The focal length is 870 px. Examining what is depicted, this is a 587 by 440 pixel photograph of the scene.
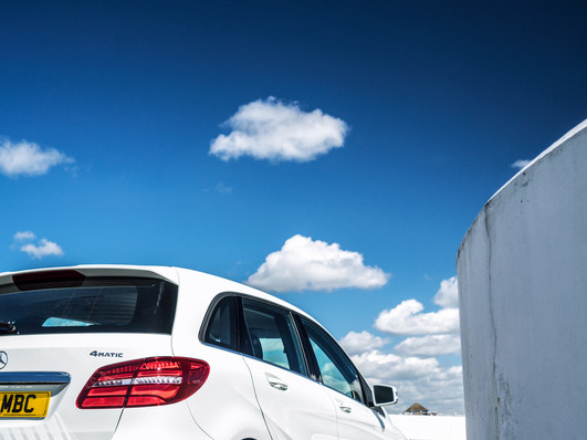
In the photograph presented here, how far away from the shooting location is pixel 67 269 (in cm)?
483

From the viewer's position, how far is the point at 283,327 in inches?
236

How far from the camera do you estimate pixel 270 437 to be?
509 cm

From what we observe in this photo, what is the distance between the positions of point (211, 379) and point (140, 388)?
458 millimetres

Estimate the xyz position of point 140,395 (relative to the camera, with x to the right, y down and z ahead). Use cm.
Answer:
(-75, 87, 423)

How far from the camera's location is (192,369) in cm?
446

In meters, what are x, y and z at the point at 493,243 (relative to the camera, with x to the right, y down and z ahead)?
(0.75, 0.09, 3.32)

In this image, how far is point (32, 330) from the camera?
4592 mm

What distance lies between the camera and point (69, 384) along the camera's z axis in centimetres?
427

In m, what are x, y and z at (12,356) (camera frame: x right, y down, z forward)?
(-1.46, 0.71, 4.44)

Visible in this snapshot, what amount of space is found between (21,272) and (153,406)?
1.26 meters

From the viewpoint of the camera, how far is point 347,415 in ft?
20.8

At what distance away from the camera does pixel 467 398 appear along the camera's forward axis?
3.89 metres

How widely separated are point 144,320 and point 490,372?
6.38 feet

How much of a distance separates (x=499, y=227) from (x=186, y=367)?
190 centimetres

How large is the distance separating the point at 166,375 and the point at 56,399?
557 millimetres

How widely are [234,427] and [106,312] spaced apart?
94 cm

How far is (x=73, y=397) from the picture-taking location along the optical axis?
4.24 meters
